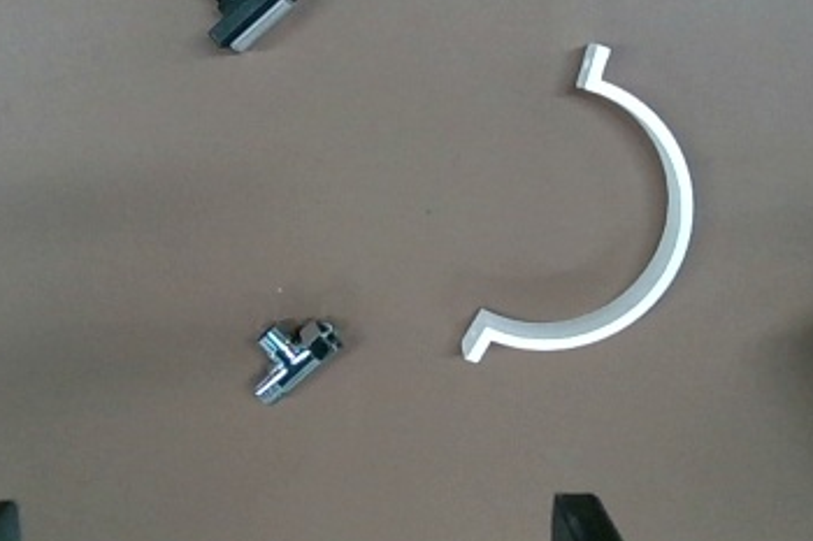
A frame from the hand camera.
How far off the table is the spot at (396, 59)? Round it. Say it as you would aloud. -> Zero centimetres.
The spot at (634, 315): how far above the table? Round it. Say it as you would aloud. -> Two centimetres.
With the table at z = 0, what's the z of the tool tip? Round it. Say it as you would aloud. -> Thirty-seven centimetres.
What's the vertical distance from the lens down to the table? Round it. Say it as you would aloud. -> Fifty-two centimetres.
